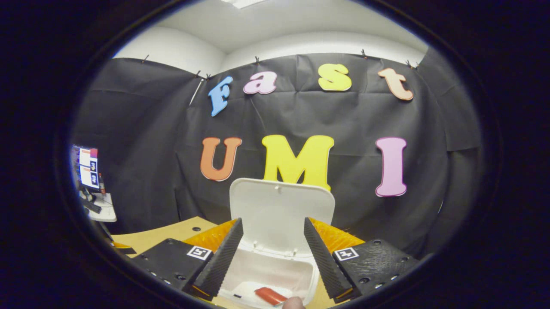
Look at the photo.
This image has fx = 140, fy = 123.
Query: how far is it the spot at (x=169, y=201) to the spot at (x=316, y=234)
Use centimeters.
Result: 118.4 centimeters
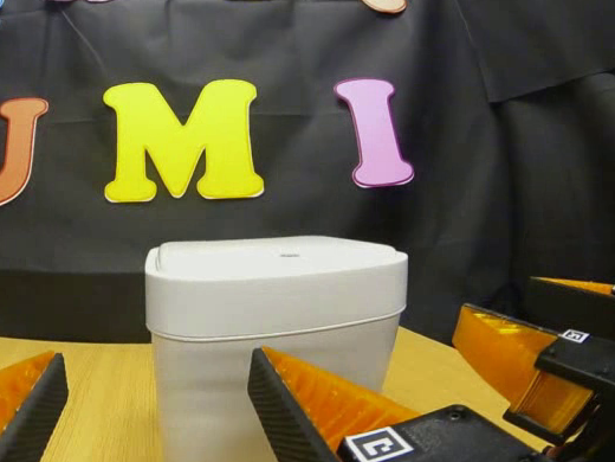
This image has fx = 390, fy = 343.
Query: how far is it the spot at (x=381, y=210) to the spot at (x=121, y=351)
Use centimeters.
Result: 67.0 centimeters
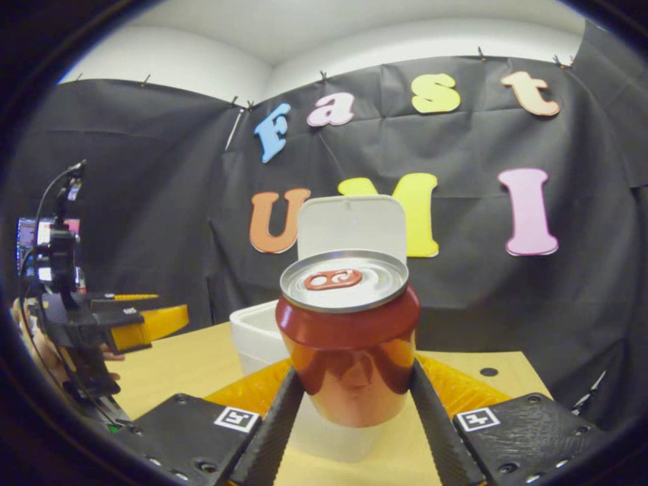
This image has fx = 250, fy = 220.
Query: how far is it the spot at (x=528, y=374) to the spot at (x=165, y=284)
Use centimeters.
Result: 144.1 centimeters
